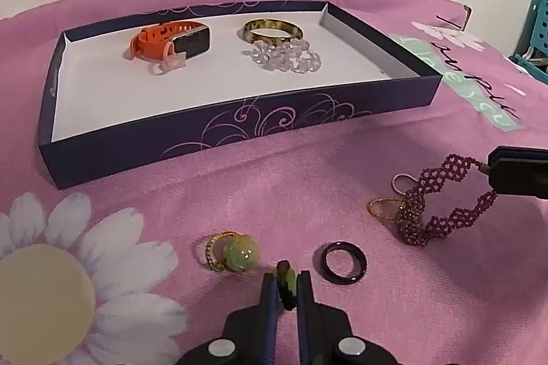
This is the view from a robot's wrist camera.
Find the pink cloth at (526, 296) in the image. Is the green stone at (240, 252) to the right or left of it?
=> left
with the white daisy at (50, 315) as reference, is the green stone up or down in the image
=> up
left or right: which way does the pink cloth at (526, 296) go to reach the white daisy?
=> left
